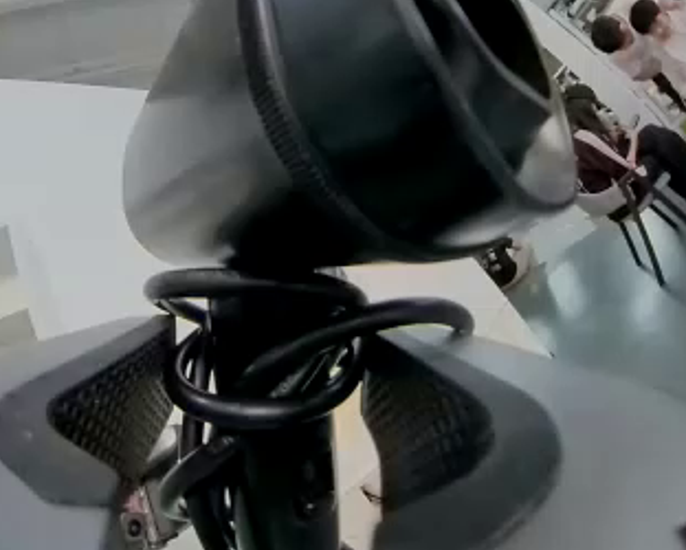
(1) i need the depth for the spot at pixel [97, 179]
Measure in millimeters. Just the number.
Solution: 1158
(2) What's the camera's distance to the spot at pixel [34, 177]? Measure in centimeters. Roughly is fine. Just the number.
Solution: 100
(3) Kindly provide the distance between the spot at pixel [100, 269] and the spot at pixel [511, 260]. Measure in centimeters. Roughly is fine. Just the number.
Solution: 418
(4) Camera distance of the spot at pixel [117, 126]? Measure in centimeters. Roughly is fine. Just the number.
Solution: 129
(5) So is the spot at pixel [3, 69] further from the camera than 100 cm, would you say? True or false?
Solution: True.
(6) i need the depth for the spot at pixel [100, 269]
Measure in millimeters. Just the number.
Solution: 1052
